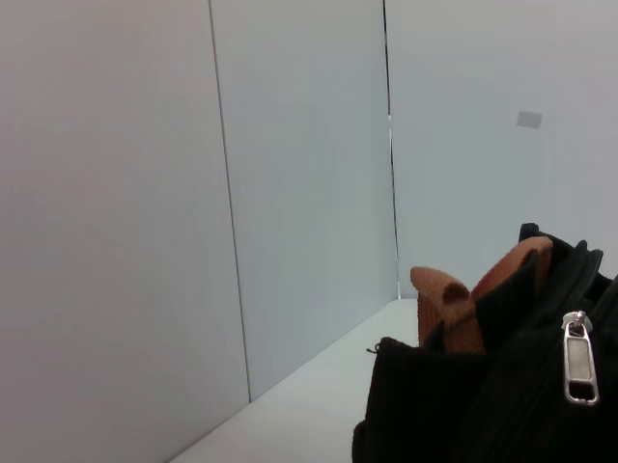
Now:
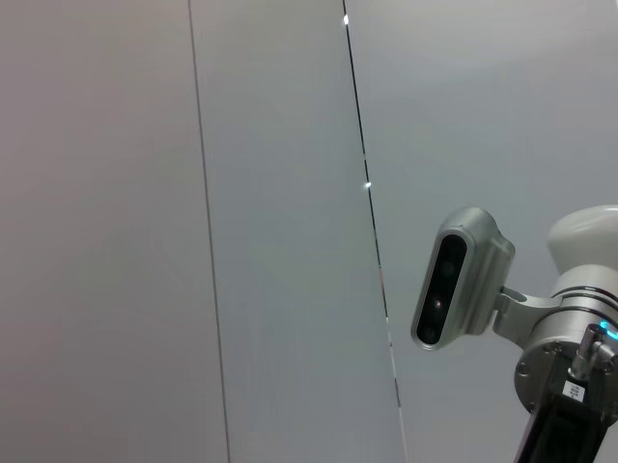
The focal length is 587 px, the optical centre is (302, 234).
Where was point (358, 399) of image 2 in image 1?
[356, 183]
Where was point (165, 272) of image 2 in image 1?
[160, 23]
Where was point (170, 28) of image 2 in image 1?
out of view
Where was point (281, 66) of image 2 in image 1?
out of view
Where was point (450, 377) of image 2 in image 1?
[448, 165]
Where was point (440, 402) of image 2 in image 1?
[435, 189]
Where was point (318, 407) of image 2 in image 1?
[317, 187]
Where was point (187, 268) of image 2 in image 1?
[184, 22]
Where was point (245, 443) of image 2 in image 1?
[248, 216]
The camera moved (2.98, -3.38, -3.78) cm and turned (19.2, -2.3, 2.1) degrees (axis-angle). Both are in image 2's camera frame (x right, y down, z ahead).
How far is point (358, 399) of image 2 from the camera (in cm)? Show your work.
In image 1: (356, 183)
Lens distortion: small
Without the rotation = (356, 183) rotated by (-19.2, 2.3, -2.1) degrees = (384, 381)
Disparity in x = 384 - 358 = 26 px
Pixels from centre = 384 - 302 = 82 px
Depth = (focal length × move right - pixels from centre × move ahead) / disparity = (587 × 2.98 - 82 × (-3.78)) / 26 = (1749.26 - (-309.96)) / 26 = 2059.22 / 26 = 79.2 cm
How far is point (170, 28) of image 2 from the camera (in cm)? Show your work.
In image 1: out of view, so can't triangulate
Depth by eye ≈ 60.3 cm
